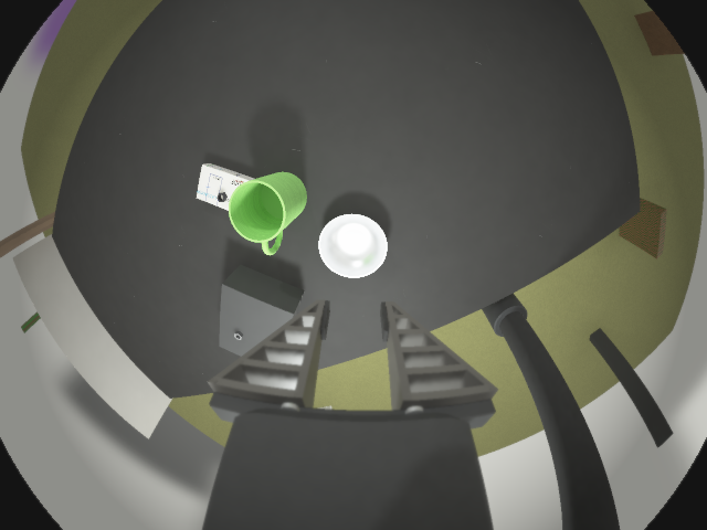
The box at pixel 254,308 is at a depth of 0.410 m.
Looking through the camera, the bowl at pixel 352,245 is about 0.423 m away.
Between point 83,279 and the nut at pixel 224,197, the object deeper in the scene is point 83,279.
From where the picture was taken, the mug at pixel 265,208 is about 0.403 m away.
The camera sees point 577,253 at a depth of 0.391 m.
The z-distance from the camera to point 172,209 is 0.416 m.
